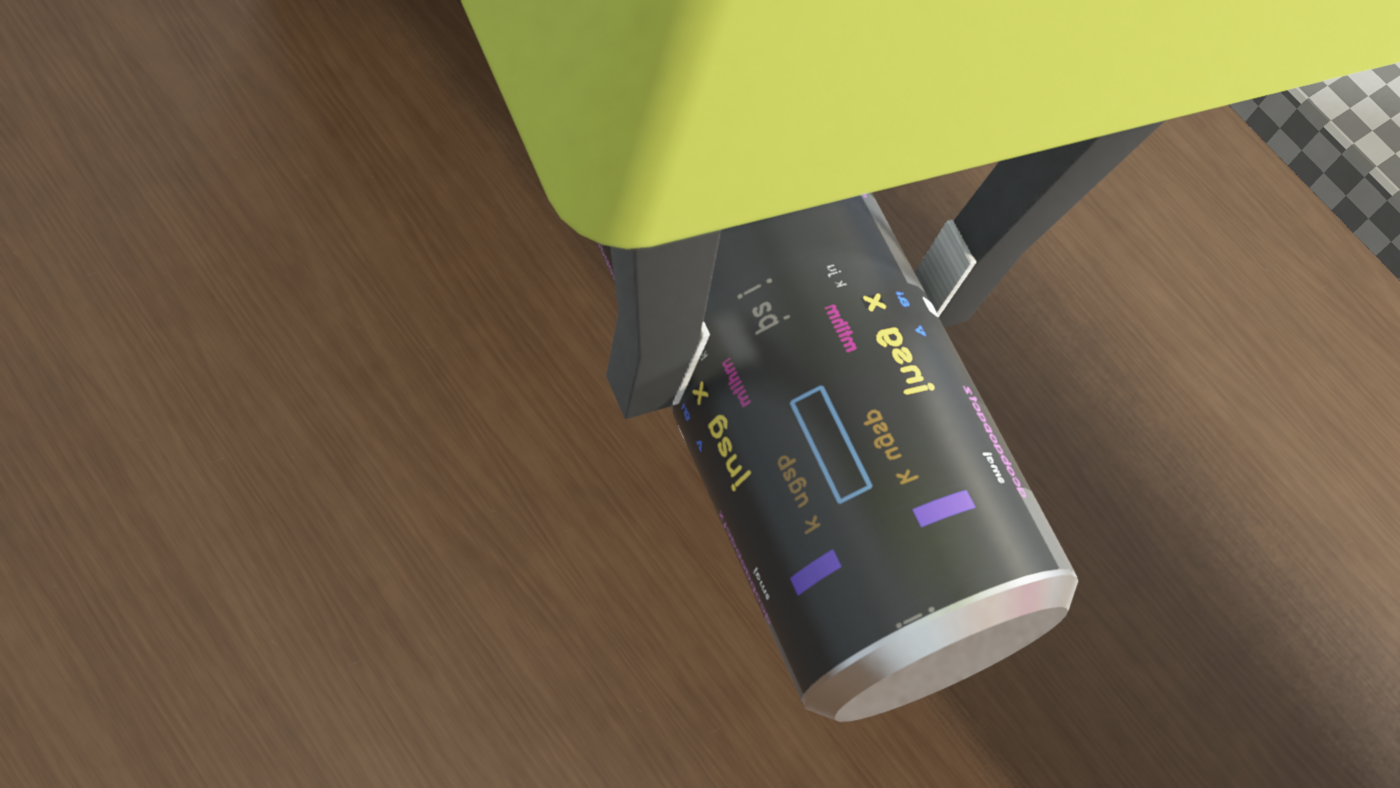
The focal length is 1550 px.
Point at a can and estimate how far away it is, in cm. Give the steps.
Position in the image: (860, 467)
Edges: (716, 511), (978, 393)
Size in the image = √((978 − 716)² + (511 − 393)²) = 287 px
Physical size ≈ 5.1 cm
Depth = focal length × physical size ÷ size in the image = 1550 × 5.1 ÷ 287 = 27.5 cm
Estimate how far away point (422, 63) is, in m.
1.43
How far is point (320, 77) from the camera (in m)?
1.40
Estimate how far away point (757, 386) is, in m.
0.27
